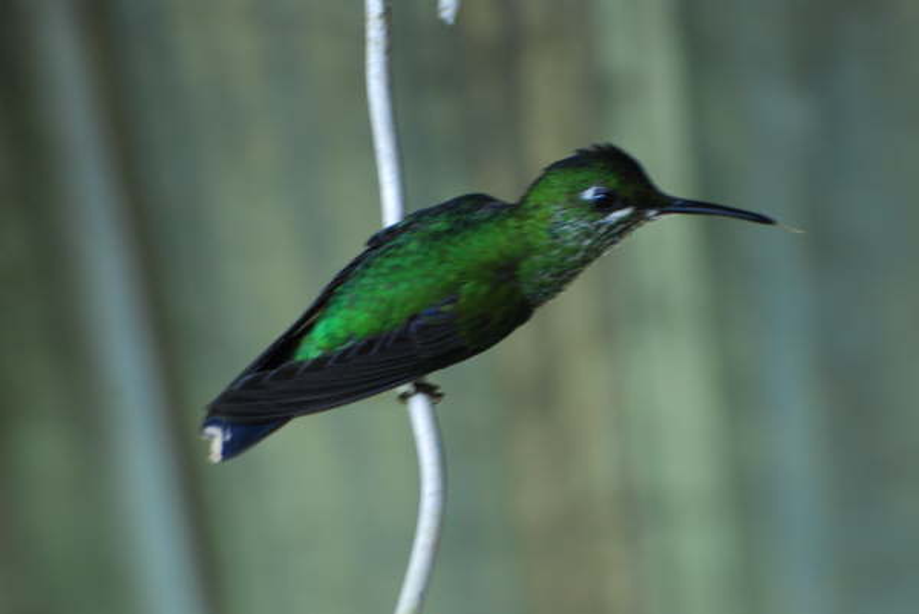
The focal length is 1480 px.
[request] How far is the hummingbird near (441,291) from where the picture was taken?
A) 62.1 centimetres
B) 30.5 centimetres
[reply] B
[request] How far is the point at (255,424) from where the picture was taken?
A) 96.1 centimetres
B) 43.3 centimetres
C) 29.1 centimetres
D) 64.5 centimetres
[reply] C
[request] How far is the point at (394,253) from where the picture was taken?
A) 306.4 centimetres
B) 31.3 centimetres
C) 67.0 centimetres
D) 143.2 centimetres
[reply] B
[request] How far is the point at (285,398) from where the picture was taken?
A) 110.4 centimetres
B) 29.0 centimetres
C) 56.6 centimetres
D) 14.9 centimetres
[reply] B
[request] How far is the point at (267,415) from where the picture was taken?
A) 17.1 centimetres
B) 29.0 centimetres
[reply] B
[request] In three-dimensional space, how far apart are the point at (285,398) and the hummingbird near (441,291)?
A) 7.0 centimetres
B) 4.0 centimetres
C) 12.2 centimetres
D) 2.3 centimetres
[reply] B
